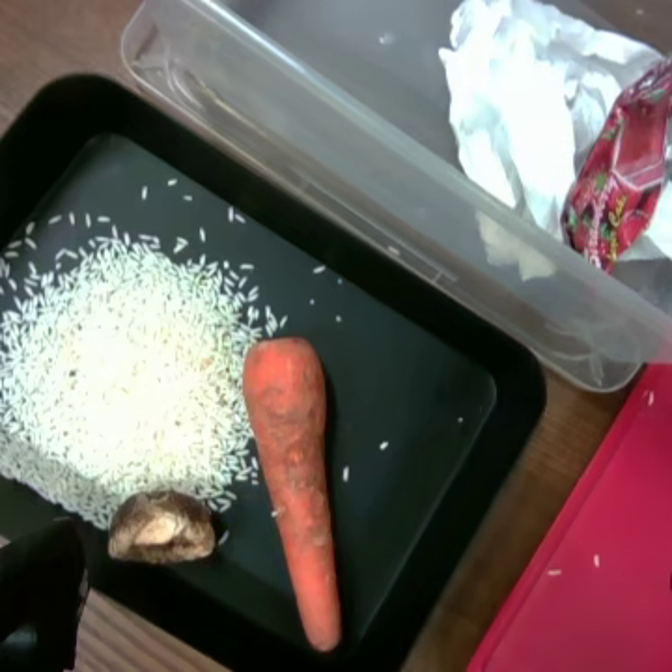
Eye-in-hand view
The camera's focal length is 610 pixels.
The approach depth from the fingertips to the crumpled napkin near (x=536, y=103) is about 24cm.
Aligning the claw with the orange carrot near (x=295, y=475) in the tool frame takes 4cm to the left and 10cm down.
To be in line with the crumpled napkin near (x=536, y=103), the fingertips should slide 7cm to the right.
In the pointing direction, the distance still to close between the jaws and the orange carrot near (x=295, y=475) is 15cm.
